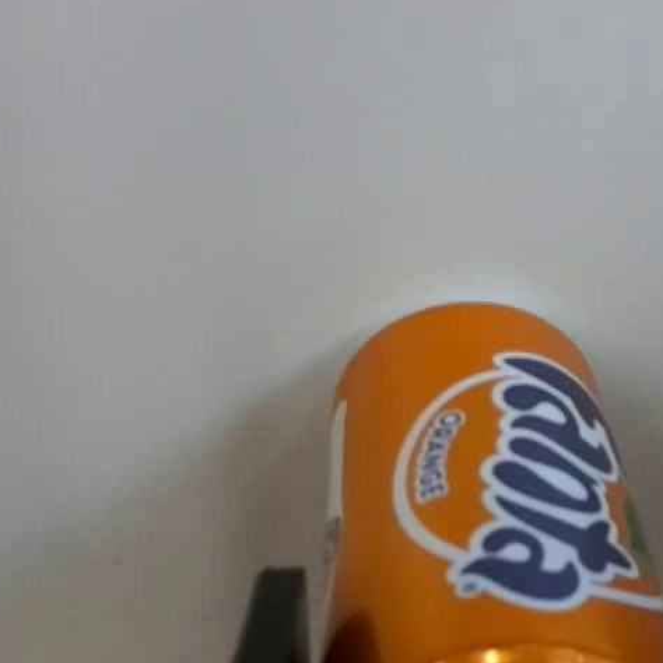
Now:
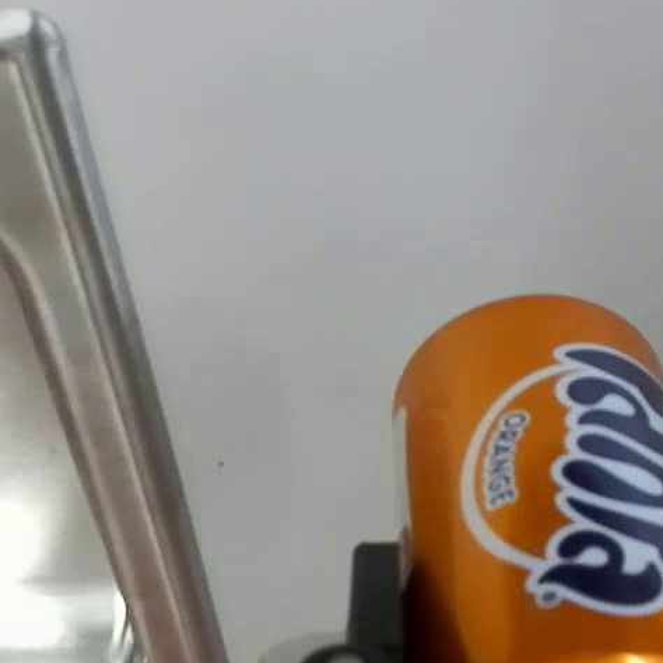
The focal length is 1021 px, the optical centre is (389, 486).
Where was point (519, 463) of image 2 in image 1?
moved
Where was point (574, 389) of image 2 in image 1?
moved
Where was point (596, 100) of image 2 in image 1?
out of view
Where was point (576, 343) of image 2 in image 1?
moved
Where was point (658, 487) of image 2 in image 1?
moved
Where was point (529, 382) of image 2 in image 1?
moved
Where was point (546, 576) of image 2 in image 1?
moved
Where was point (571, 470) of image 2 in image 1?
moved
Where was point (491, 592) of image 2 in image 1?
moved
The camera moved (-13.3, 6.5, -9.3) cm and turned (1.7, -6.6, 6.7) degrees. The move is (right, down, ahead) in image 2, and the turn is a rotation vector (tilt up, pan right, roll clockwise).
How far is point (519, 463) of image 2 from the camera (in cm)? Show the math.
Same point in image 1: it moved, so can't triangulate
Depth by eye ~ 15.7 cm
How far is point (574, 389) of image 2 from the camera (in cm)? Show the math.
Same point in image 1: it moved, so can't triangulate
Depth by eye ~ 16.9 cm
